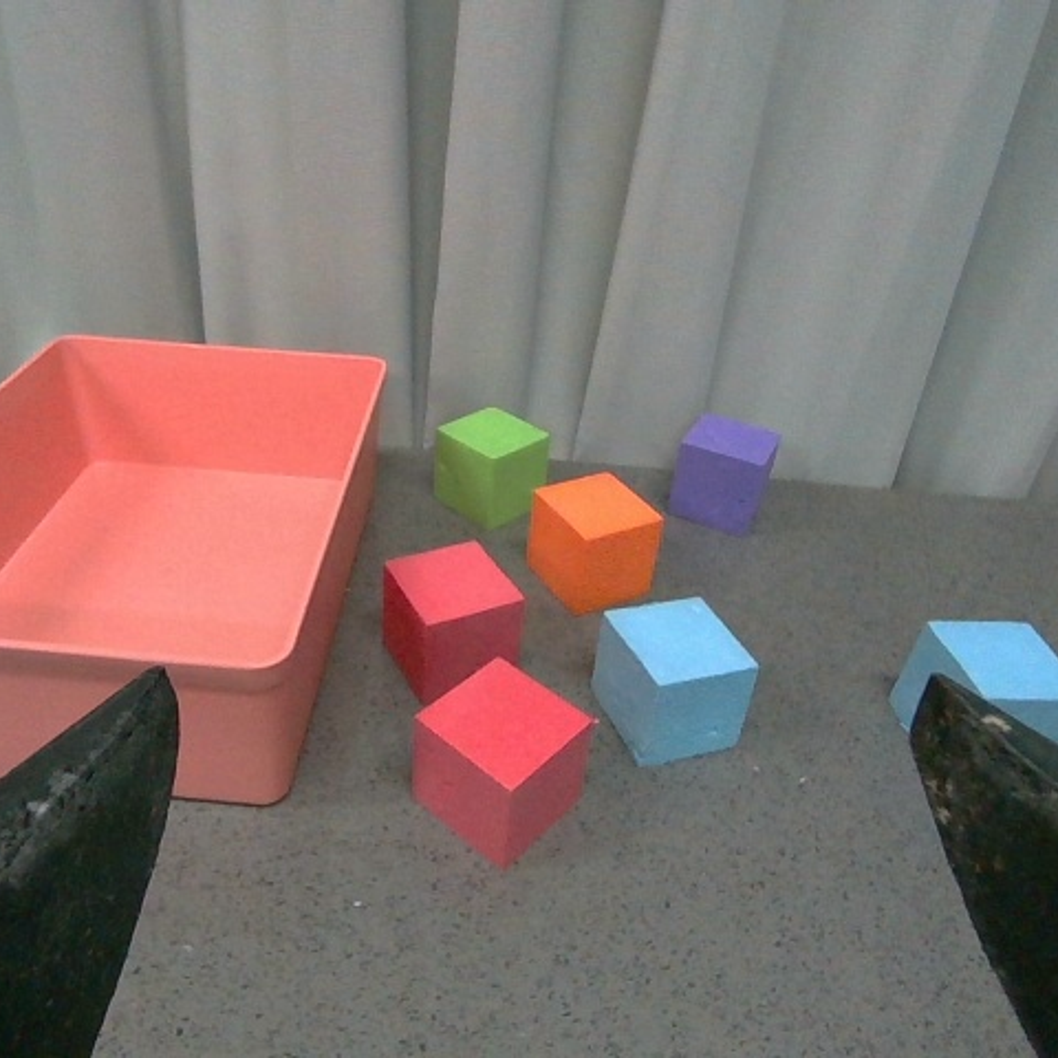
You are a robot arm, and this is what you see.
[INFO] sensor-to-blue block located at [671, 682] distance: 42.8 cm
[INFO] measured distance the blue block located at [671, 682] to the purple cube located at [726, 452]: 25.5 cm
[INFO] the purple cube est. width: 6.4 cm
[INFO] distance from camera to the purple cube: 62.8 cm
